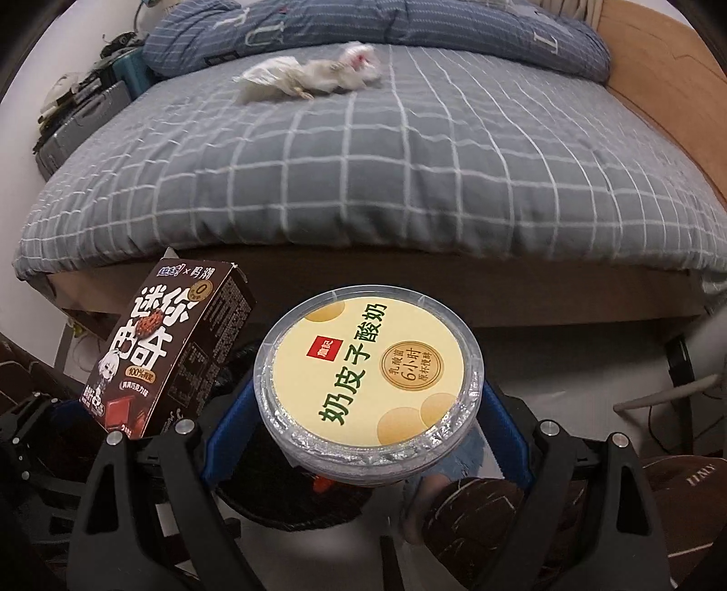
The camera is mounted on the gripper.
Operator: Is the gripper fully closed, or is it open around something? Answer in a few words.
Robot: Open around a round tub
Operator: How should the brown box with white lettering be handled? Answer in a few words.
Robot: Grip gently, avoid crushing it
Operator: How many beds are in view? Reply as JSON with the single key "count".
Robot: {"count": 1}
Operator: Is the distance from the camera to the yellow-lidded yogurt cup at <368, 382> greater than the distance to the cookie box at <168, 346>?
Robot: no
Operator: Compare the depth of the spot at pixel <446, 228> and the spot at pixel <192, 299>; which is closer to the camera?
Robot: spot at pixel <192, 299>
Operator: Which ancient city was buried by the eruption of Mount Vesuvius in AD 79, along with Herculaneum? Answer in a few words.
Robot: Pompeii
